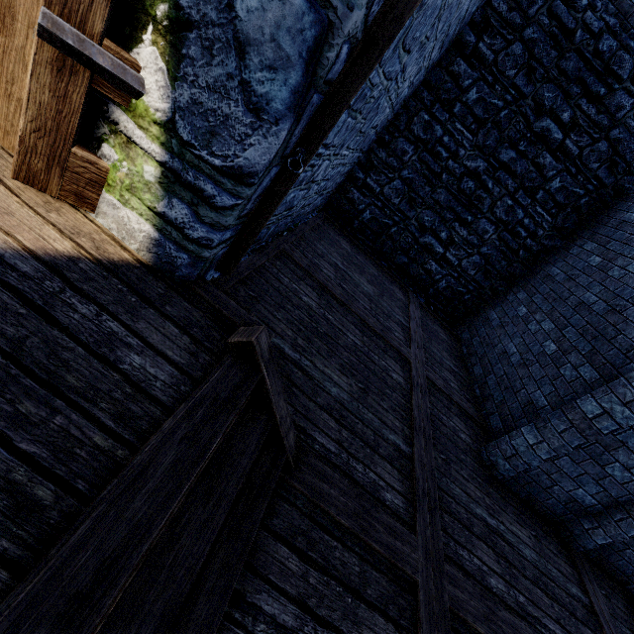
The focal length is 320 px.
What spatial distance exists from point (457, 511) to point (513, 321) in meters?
4.74

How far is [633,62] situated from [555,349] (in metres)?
5.60

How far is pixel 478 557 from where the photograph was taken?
3.10 meters

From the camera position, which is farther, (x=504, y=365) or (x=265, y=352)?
(x=504, y=365)

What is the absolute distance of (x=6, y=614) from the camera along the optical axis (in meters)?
0.84

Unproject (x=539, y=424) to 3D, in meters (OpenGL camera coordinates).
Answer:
(2.92, -1.41, -4.16)

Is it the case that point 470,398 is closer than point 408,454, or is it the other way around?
point 408,454

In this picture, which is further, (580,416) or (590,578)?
(590,578)

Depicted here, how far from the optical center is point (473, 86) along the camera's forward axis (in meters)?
6.31

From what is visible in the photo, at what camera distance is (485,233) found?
732cm

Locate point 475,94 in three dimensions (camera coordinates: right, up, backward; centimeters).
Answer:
(318, 445, -635)

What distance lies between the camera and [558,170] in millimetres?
6684

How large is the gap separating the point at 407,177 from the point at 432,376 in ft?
14.9

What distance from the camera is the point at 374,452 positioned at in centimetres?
309

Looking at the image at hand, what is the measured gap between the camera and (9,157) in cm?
190

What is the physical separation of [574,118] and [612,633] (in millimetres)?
8231

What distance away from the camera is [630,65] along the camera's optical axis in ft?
19.2

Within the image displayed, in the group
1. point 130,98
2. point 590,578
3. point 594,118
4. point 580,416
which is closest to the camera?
point 130,98

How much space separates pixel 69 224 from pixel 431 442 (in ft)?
13.2

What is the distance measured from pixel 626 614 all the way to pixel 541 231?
669 centimetres

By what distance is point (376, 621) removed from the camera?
2.03 m

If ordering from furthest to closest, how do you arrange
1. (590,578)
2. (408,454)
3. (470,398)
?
(470,398) → (590,578) → (408,454)

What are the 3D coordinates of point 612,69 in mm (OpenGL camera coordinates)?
(5502, 4599, -5898)
